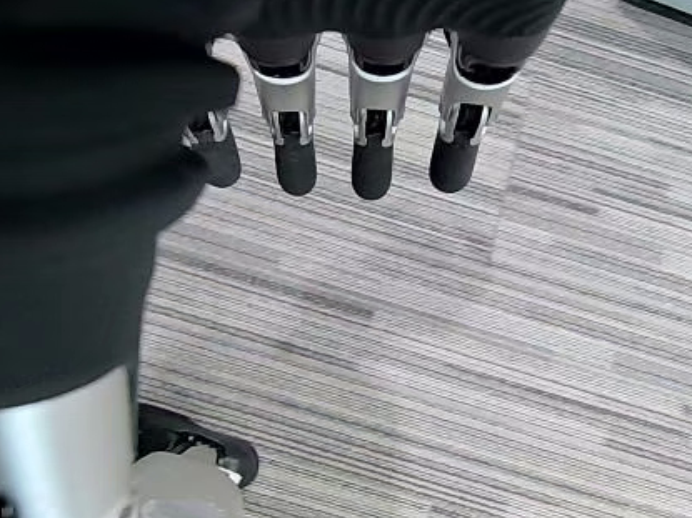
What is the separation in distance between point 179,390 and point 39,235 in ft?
1.925

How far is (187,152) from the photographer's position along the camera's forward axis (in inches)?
2.93

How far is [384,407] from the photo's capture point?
1.999 feet

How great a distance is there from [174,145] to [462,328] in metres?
0.609

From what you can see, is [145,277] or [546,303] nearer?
[145,277]

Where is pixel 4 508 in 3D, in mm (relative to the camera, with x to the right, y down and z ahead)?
(-44, 33, 65)

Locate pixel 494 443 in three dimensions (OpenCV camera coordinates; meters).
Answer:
(0.174, 0.219, 0.608)

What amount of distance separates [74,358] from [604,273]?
0.722 m

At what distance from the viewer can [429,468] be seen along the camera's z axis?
1.945ft

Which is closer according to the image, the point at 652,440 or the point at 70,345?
the point at 70,345

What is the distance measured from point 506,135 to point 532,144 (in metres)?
0.038

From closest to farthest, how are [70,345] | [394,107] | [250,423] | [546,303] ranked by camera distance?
[70,345]
[394,107]
[250,423]
[546,303]

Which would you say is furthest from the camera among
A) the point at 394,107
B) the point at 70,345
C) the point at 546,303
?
the point at 546,303

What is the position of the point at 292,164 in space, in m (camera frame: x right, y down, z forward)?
(-0.020, -0.034, 0.191)

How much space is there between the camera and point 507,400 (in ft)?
2.048

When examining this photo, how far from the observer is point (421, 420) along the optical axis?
608 mm

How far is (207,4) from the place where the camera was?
65mm

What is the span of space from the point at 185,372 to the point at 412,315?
0.920 ft

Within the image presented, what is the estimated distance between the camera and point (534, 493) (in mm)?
595

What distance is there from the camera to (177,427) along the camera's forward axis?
0.556 m

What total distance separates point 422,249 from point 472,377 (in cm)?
17.2

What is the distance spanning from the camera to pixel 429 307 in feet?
2.134

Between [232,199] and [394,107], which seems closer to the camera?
[394,107]
